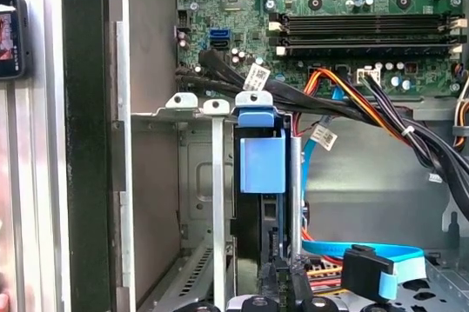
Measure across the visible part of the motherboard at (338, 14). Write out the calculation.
Real span ≈ 24.0 cm
Endpoints: (178, 14), (463, 14)
Span in pixels = 463 − 178 = 285 px
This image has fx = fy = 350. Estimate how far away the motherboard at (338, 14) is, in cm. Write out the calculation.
Depth = focal length × real span ÷ span in pixels = 350 × 24.0 ÷ 285 = 29.5 cm
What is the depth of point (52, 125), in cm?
32.8
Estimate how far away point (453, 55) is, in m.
0.29
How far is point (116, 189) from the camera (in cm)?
15.3
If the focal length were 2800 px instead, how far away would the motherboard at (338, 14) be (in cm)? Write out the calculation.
Depth = focal length × real span ÷ span in pixels = 2800 × 24.0 ÷ 285 = 235.8 cm
